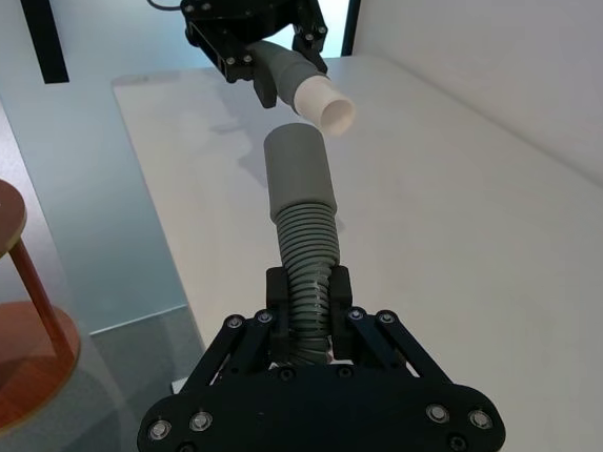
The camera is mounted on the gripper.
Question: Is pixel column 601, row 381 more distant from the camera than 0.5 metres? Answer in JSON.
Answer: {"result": false}

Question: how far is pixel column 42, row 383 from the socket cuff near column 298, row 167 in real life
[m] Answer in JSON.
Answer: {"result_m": 1.241}

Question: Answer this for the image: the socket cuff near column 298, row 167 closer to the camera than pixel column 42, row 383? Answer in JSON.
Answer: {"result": true}

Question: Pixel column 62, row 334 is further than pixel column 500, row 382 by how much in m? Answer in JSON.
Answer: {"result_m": 0.916}

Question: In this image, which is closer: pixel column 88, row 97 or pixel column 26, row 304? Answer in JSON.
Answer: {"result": "pixel column 88, row 97"}

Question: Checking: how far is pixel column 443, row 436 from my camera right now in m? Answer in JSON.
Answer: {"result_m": 0.100}

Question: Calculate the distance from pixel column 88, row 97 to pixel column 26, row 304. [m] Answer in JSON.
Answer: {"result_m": 0.845}

